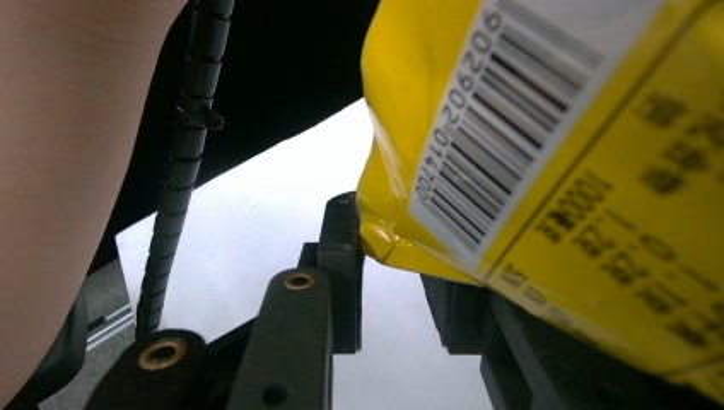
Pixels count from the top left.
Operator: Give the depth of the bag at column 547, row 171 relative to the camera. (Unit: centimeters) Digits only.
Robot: 5.0
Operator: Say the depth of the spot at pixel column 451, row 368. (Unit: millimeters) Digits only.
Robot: 202
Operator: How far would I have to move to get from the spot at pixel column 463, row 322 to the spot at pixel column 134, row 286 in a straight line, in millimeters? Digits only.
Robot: 292
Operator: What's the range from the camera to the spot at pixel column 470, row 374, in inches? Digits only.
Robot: 7.8
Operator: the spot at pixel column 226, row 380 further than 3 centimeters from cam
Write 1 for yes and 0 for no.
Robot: 1
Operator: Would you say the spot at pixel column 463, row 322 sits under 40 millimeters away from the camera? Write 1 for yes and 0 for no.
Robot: 0
